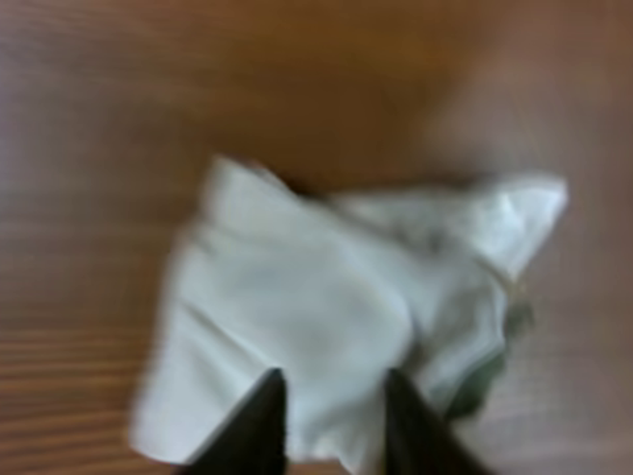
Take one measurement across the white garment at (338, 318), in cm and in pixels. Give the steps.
True size: about 19.3 cm
Edges: (161, 309), (502, 327)
Size in pixels = sqrt((502 - 161)^2 + (327 - 309)^2) = 341 px
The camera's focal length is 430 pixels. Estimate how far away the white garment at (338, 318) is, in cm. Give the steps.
Distance from the camera = focal length * true size / size in pixels = 430 * 19.3 / 341 = 24.3 cm
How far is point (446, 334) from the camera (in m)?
0.249
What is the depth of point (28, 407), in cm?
18.8
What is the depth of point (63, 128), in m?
0.177
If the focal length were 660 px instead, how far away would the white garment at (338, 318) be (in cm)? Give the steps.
Distance from the camera = focal length * true size / size in pixels = 660 * 19.3 / 341 = 37.4 cm
